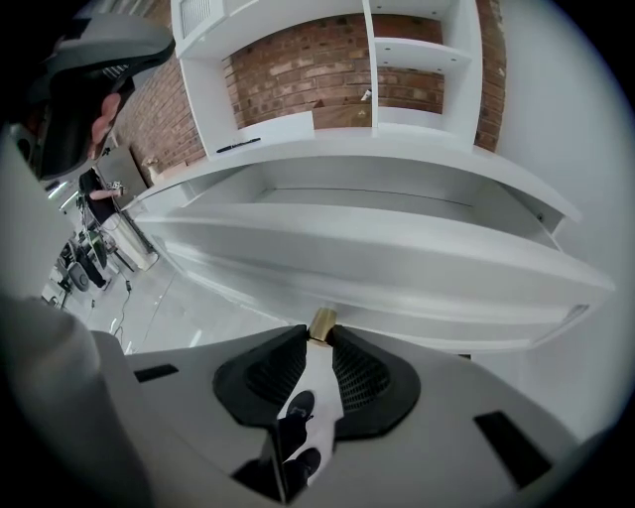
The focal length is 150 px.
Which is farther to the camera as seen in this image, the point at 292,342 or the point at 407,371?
the point at 292,342

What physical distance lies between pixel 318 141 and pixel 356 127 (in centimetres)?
42.2

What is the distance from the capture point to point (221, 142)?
561 mm

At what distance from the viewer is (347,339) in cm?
8.3

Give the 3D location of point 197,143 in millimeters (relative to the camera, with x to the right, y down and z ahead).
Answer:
(-932, -840, 801)

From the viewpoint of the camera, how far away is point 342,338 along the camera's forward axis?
0.287 feet

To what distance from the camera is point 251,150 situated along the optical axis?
0.134m

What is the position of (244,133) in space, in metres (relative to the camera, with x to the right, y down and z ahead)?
(-0.402, -0.639, 0.624)

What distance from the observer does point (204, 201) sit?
0.229 metres

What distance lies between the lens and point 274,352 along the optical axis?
6.9cm

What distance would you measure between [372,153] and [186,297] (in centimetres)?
148.0

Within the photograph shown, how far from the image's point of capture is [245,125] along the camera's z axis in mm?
663

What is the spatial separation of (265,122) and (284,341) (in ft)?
2.885

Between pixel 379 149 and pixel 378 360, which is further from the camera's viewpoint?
pixel 379 149

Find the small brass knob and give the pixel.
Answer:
(323,321)

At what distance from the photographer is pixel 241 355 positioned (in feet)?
0.197

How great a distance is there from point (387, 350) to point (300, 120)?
0.807 metres

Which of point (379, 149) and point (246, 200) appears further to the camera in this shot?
point (246, 200)
